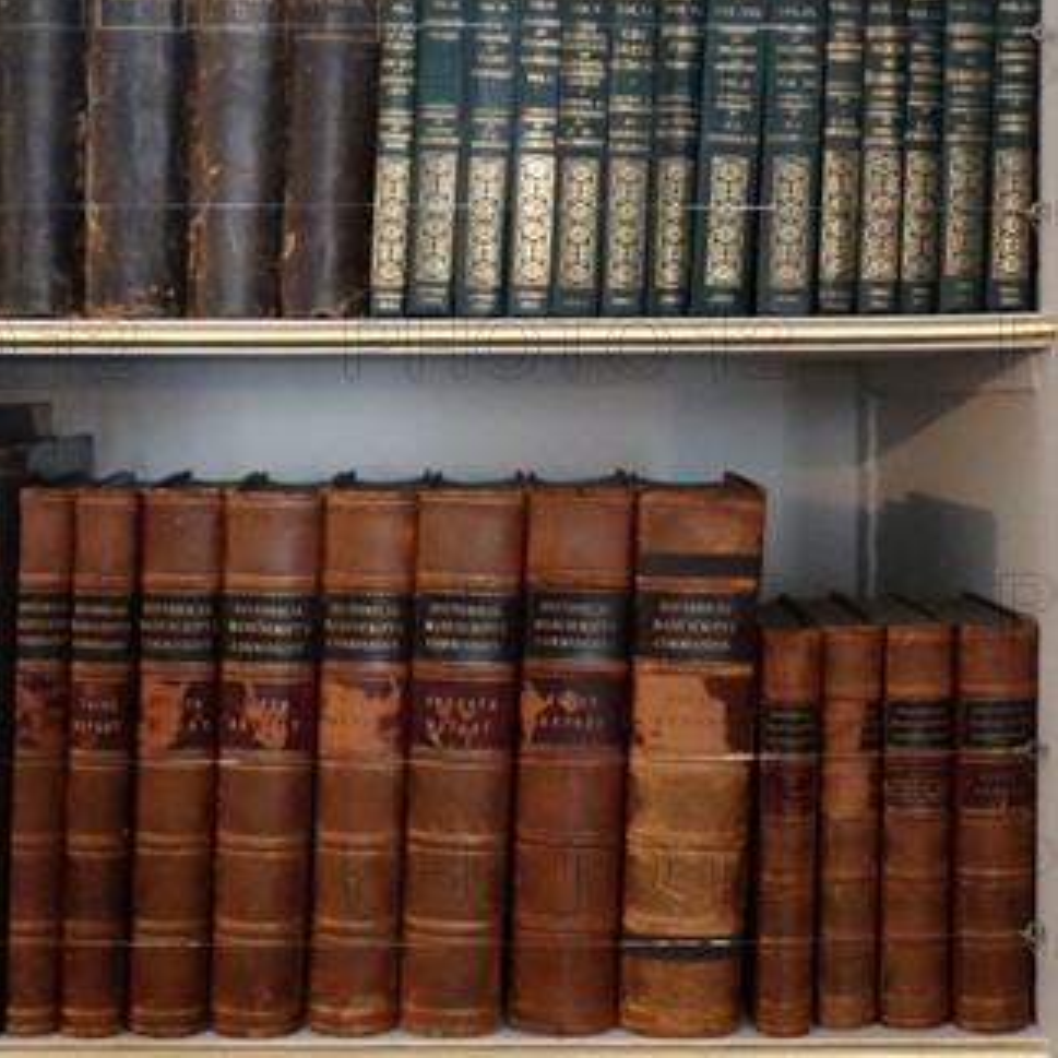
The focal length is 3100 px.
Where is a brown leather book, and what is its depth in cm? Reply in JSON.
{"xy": [460, 758], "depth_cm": 185.0}
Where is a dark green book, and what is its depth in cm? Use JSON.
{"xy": [794, 129], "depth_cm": 188.5}
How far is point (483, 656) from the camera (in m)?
1.854
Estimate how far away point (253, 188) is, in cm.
186.4
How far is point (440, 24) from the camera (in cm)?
187.7
